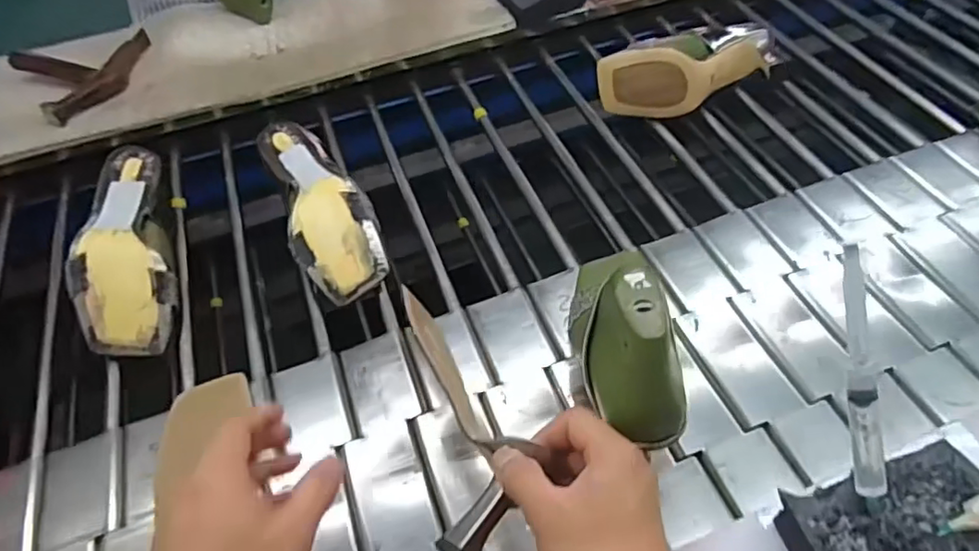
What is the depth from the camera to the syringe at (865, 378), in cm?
35.1
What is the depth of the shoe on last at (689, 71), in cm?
74.6
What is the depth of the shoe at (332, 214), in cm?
64.1
